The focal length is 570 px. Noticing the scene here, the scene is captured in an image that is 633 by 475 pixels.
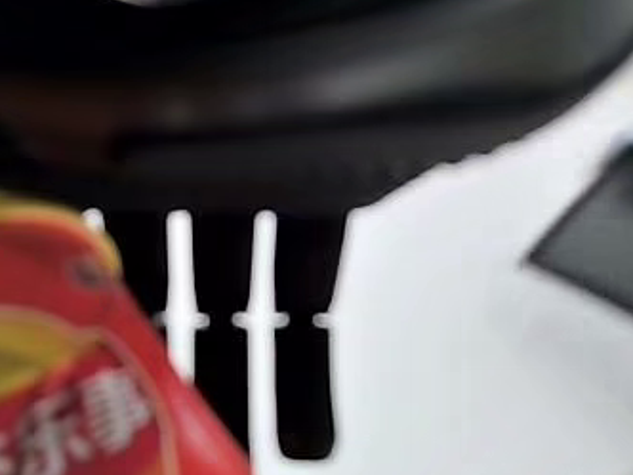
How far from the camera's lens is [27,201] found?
0.077 meters

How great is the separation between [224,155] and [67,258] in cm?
3.1

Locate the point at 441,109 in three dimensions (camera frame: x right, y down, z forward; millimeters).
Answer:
(13, -13, 67)

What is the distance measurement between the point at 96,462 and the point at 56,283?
26mm

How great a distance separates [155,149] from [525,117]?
1.66 inches

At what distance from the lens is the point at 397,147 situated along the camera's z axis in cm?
7.1

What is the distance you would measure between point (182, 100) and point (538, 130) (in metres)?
0.043

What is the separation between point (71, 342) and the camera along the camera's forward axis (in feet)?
0.238

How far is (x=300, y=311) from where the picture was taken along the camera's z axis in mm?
128

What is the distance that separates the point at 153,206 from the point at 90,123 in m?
0.022

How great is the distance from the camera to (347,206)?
85 mm

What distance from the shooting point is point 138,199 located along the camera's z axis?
0.076 metres

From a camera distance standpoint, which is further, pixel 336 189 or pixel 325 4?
pixel 336 189

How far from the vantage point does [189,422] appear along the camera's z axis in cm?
7.3

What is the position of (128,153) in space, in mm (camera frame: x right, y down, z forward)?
(-21, -9, 63)

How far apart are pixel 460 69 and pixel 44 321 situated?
0.192 ft

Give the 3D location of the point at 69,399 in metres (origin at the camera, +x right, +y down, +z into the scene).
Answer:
(-0.032, 0.021, 0.069)

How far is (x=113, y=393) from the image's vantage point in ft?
0.233

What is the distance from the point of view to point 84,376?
71mm
